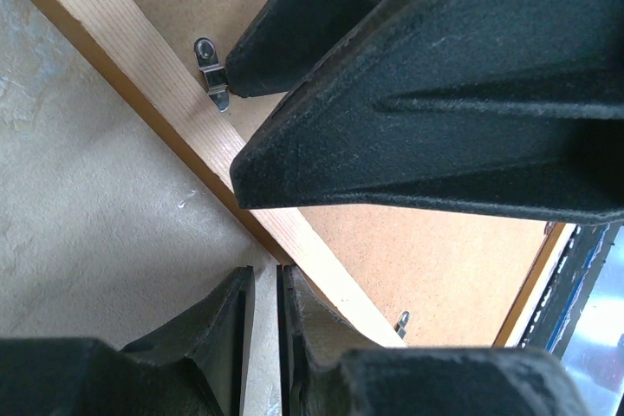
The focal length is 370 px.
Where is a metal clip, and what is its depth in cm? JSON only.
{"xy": [214, 73], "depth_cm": 12.0}
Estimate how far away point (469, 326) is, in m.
0.26
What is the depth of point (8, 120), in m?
0.10
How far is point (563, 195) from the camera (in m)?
0.07
